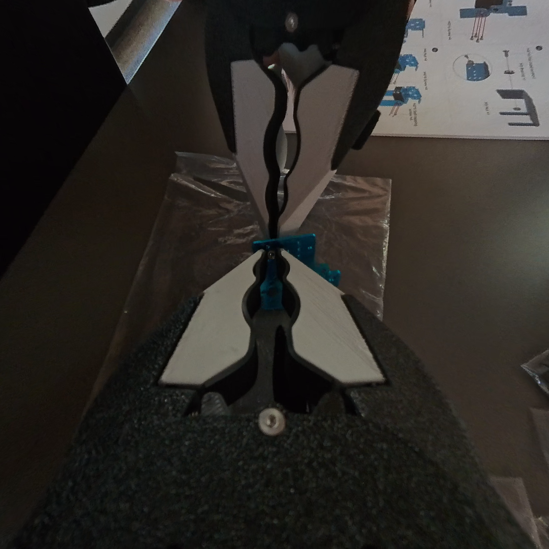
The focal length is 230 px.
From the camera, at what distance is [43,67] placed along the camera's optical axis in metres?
0.166

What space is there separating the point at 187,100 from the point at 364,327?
0.256 metres

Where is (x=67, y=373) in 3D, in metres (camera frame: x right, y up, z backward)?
(-0.138, -0.066, -0.154)

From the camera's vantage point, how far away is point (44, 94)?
0.171m

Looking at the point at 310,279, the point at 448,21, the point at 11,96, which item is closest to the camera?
the point at 310,279

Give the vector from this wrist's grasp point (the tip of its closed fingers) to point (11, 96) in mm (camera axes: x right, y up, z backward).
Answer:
(-176, 104, -2)

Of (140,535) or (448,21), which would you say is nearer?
(140,535)

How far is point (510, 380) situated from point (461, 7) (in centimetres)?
33.8

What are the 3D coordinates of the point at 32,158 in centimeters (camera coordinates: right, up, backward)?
(-18.3, 8.8, -17.4)

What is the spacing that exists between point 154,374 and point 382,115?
24.9 cm

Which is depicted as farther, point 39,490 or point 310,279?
point 39,490

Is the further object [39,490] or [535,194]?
[535,194]

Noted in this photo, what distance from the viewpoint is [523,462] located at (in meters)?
0.126

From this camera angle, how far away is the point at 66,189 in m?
0.197

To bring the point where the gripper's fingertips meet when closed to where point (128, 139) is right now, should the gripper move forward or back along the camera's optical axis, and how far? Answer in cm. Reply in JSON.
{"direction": "forward", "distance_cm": 5.7}

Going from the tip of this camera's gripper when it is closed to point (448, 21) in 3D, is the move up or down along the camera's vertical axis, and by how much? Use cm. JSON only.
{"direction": "up", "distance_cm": 22.9}

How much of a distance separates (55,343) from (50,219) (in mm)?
103

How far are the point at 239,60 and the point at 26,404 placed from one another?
9.45 inches

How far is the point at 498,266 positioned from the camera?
6.23 inches

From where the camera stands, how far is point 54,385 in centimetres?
15.2

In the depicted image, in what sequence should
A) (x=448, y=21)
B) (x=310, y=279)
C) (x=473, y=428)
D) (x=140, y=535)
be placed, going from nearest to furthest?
(x=140, y=535) → (x=310, y=279) → (x=473, y=428) → (x=448, y=21)

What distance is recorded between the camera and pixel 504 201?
0.563ft

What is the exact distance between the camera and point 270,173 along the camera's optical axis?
133mm

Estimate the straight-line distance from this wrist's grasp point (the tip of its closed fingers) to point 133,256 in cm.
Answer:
11.0

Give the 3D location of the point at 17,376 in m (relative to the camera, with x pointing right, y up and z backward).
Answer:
(-0.172, -0.069, -0.154)

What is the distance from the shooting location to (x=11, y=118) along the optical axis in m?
0.157
